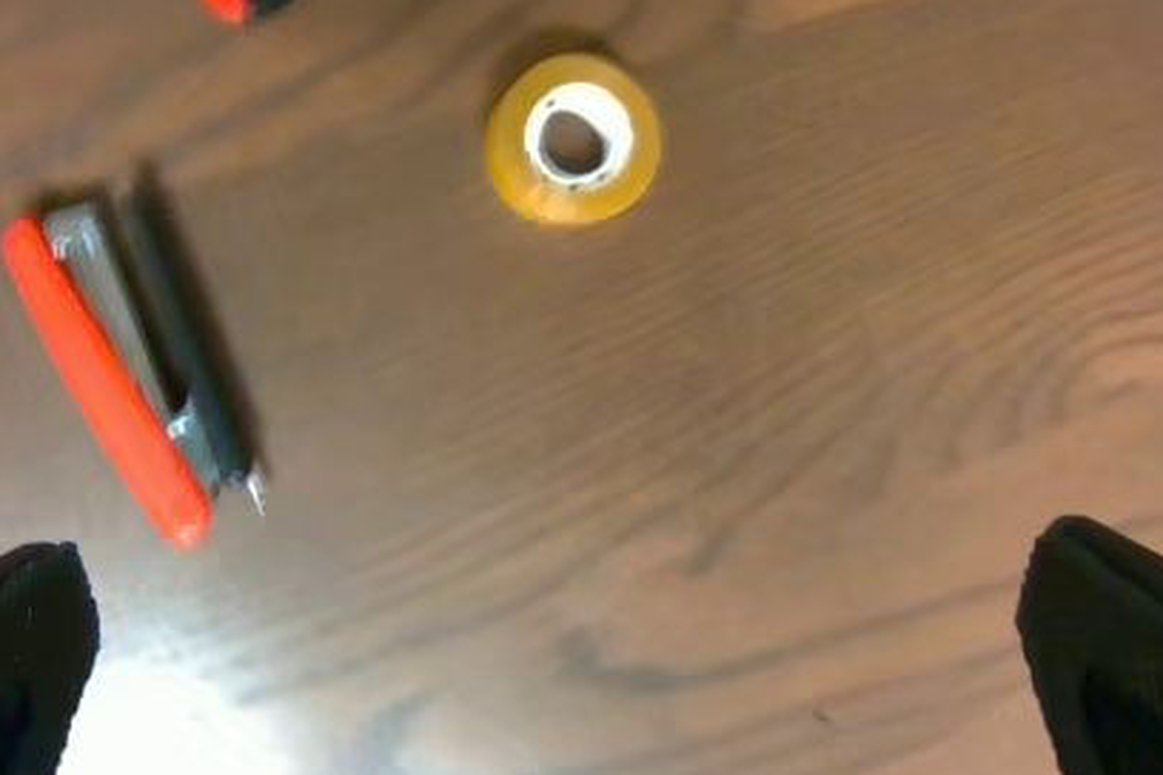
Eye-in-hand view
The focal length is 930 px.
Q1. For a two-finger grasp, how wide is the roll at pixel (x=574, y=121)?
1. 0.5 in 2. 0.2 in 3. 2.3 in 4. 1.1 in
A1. 3

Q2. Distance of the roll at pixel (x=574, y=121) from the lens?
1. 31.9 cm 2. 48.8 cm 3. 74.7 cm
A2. 1

